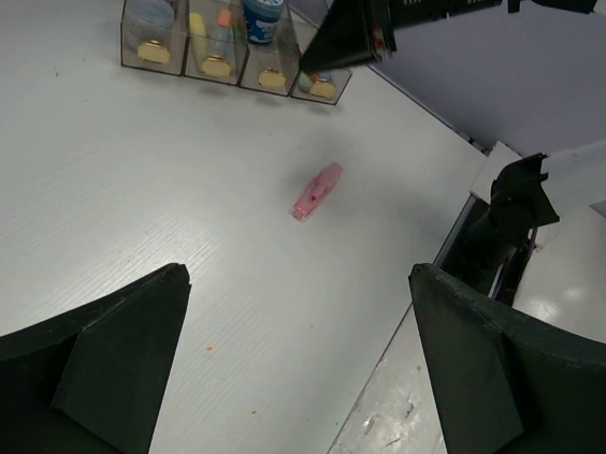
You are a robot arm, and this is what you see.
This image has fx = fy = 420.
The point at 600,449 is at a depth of 0.06 m.
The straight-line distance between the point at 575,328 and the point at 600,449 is 0.62 m.
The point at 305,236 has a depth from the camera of 0.50 m.
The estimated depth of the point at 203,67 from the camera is 0.56 m.
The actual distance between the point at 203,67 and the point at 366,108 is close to 0.27 m.
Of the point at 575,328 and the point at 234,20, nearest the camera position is the point at 575,328.
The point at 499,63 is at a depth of 0.70 m.
